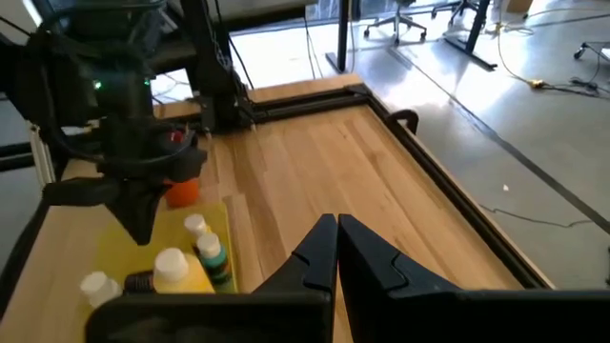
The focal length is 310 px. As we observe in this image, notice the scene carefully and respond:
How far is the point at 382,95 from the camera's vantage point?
8.328 ft

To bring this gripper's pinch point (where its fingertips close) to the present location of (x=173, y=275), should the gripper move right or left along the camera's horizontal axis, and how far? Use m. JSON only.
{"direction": "left", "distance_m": 0.146}

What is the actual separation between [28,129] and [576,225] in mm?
2153

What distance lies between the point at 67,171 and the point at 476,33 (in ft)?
11.312

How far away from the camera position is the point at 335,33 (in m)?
3.476

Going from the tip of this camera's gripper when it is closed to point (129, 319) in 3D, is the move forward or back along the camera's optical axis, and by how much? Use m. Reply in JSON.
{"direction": "back", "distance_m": 0.075}

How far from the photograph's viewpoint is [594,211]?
1.606 metres

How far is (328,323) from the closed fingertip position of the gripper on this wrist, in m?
0.072

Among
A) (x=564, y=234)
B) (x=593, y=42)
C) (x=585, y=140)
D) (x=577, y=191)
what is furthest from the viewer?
(x=593, y=42)

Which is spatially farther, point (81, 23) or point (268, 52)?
point (268, 52)

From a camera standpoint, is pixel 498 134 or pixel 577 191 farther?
pixel 498 134

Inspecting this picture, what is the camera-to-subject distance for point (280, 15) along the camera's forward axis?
106.9 cm

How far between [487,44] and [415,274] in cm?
391.4

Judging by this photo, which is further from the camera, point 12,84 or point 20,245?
point 20,245

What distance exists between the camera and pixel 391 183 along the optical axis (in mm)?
611

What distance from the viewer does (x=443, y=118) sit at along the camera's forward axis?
7.492ft

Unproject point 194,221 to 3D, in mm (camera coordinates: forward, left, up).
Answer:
(419, 158, -69)

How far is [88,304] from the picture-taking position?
0.441 metres

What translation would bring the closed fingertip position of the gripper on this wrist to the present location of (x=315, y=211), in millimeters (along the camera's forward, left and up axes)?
(454, 4, -54)

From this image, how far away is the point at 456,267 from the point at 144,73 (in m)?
0.501

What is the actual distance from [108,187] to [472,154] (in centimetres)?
207.7

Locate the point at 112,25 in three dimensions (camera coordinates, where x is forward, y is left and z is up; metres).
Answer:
(0.307, 0.200, 0.147)

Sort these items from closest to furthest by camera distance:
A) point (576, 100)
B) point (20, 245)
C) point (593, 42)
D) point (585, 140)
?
point (20, 245) → point (585, 140) → point (576, 100) → point (593, 42)

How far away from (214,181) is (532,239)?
61.89 inches

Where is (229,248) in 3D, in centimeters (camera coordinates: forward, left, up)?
(44.1, 11.7, -11.0)

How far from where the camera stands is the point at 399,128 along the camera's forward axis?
28.54 inches

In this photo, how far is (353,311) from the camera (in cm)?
8.2
